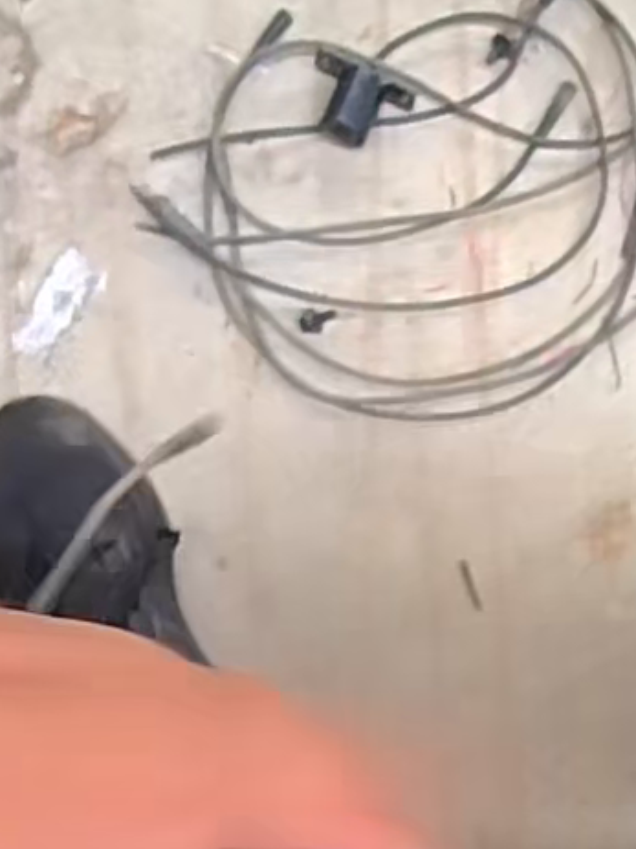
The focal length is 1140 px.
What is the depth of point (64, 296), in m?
0.68
